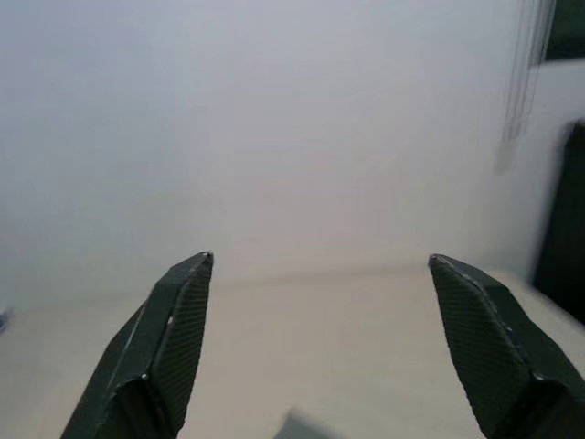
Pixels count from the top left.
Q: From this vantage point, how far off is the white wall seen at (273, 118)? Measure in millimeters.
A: 895 millimeters.
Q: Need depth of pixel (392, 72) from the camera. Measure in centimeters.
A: 88.0 centimeters.
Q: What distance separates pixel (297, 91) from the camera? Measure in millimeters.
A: 880 millimeters.
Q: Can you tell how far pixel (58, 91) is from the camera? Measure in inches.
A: 33.1 inches.
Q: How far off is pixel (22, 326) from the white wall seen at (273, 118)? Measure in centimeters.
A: 83.4 centimeters.
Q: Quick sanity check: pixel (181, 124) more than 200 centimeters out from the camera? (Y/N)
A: N.
